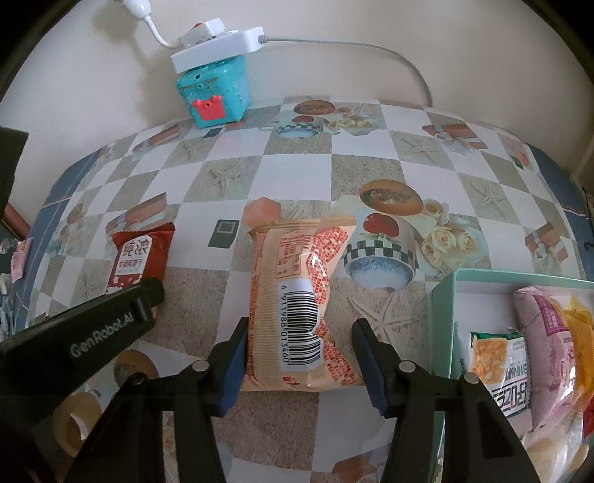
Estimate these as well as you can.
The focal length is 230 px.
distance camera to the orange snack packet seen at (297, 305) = 91 mm
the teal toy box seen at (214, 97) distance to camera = 205 mm
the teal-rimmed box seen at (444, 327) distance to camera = 101 mm
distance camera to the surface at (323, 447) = 95 mm
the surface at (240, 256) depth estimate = 154 mm
